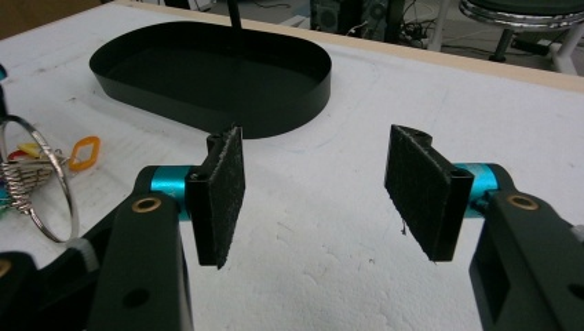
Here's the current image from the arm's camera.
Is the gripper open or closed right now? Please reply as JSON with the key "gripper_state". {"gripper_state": "open"}
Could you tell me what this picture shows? A robot gripper with two dark padded fingers reaches over a white tabletop holding a black rounded tray and a metal ring with colourful tags.
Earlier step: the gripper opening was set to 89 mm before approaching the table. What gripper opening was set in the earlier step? 89 mm
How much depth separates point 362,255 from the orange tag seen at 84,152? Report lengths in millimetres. 90 millimeters
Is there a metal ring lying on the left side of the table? Yes, there is a metal ring on the left.
